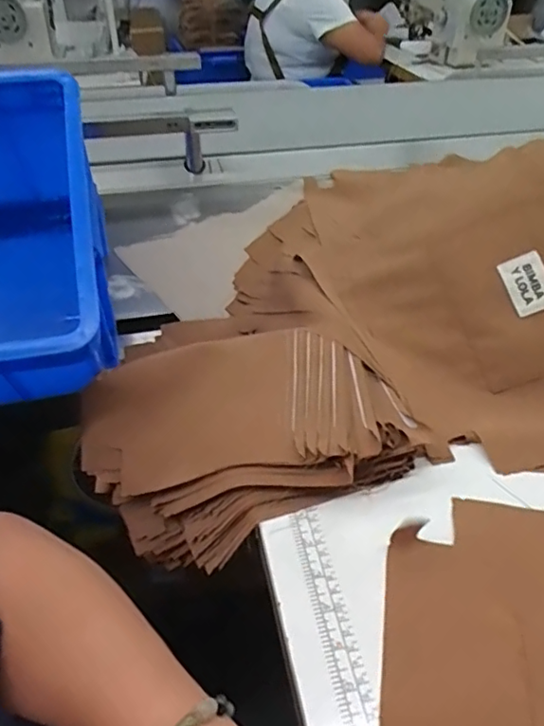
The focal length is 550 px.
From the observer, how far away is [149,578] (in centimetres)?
84.6

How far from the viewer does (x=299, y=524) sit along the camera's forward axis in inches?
16.80

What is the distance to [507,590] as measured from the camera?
378 mm

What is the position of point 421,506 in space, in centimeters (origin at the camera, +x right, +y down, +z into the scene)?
(11.9, 11.5, 43.8)

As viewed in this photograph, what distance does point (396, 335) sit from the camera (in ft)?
1.859

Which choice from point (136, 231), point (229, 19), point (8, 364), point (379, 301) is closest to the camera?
point (8, 364)

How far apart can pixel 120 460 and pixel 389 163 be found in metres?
0.639

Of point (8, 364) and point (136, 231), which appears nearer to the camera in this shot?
point (8, 364)

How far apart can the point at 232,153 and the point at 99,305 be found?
1.448 feet

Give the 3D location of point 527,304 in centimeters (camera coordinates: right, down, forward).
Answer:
(25.1, -5.7, 53.9)

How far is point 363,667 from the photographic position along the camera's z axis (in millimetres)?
348

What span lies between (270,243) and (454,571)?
523 millimetres

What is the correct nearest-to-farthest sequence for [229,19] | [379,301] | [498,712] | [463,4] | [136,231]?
1. [498,712]
2. [379,301]
3. [136,231]
4. [463,4]
5. [229,19]

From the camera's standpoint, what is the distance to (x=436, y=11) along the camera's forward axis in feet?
5.533

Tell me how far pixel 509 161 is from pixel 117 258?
509 mm

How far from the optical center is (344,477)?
43.6 cm

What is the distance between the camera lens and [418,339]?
22.00 inches

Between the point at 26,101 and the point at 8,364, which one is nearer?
the point at 8,364

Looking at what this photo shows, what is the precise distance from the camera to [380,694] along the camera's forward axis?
1.105 ft

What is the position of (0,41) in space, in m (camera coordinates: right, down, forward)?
(-0.685, -0.811, 1.381)

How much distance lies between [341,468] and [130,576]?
1.794ft

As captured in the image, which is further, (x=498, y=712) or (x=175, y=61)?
(x=175, y=61)

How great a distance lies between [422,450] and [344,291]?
0.722ft
